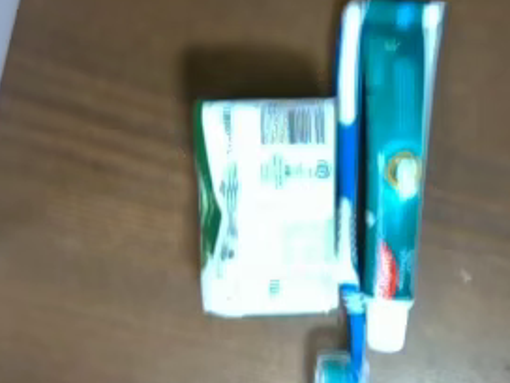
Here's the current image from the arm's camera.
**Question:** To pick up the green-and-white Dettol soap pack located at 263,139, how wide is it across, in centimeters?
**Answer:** 5.3 centimeters

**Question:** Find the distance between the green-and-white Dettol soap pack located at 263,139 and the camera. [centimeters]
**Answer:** 23.3 centimeters

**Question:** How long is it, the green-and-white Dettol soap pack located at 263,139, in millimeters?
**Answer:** 85 millimeters

